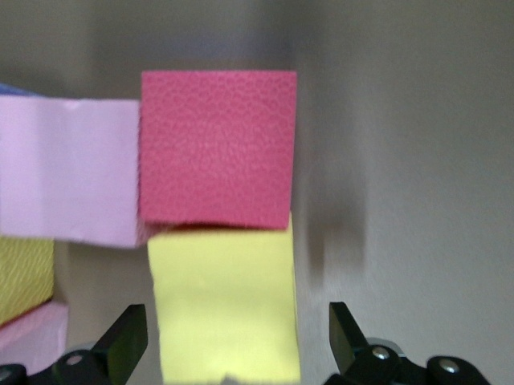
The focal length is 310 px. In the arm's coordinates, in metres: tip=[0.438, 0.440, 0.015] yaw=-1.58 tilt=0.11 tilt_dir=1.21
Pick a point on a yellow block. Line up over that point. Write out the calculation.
Yellow block: at (223, 282)
Going straight down, the gripper lands at: (238, 306)
Error right in the picture ~ 0.002 m
Error up in the picture ~ 0.028 m
Picture right, in the arm's axes = (cos(yaw), sin(yaw)) = (cos(-1.58), sin(-1.58)) = (-0.009, -1.000)
Picture up, in the arm's axes = (-sin(yaw), cos(yaw)) = (1.000, -0.009)
Move = error right * picture right + error up * picture up = 0.002 * (-0.009, -1.000) + 0.028 * (1.000, -0.009) = (0.028, -0.002) m
Goal = tip + move = (0.438, 0.440) + (0.028, -0.002) = (0.466, 0.438) m
Distance to move = sqrt(0.028**2 + (-0.002)**2) = 0.028 m
Lined up already (within 0.02 m)? 0.028 >= 0.02, so no
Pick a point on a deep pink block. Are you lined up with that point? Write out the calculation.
Deep pink block: at (217, 143)
Going straight down, the gripper lands at: (238, 306)
Error right in the picture ~ 0.001 m
Error up in the picture ~ 0.081 m
Picture right, in the arm's axes = (cos(yaw), sin(yaw)) = (cos(-1.58), sin(-1.58)) = (-0.009, -1.000)
Picture up, in the arm's axes = (-sin(yaw), cos(yaw)) = (1.000, -0.009)
Move = error right * picture right + error up * picture up = 0.001 * (-0.009, -1.000) + 0.081 * (1.000, -0.009) = (0.081, -0.002) m
Goal = tip + move = (0.438, 0.440) + (0.081, -0.002) = (0.519, 0.438) m
Distance to move = sqrt(0.081**2 + (-0.002)**2) = 0.081 m
Lined up (within 0.02 m)? 0.081 >= 0.02, so no
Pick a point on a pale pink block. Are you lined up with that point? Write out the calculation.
Pale pink block: at (68, 151)
Going straight down, the gripper lands at: (238, 306)
Error right in the picture ~ -0.053 m
Error up in the picture ~ 0.080 m
Picture right, in the arm's axes = (cos(yaw), sin(yaw)) = (cos(-1.58), sin(-1.58)) = (-0.009, -1.000)
Picture up, in the arm's axes = (-sin(yaw), cos(yaw)) = (1.000, -0.009)
Move = error right * picture right + error up * picture up = -0.053 * (-0.009, -1.000) + 0.080 * (1.000, -0.009) = (0.080, 0.052) m
Goal = tip + move = (0.438, 0.440) + (0.080, 0.052) = (0.518, 0.492) m
Distance to move = sqrt(0.080**2 + 0.052**2) = 0.095 m
Lined up (within 0.02 m)? 0.095 >= 0.02, so no
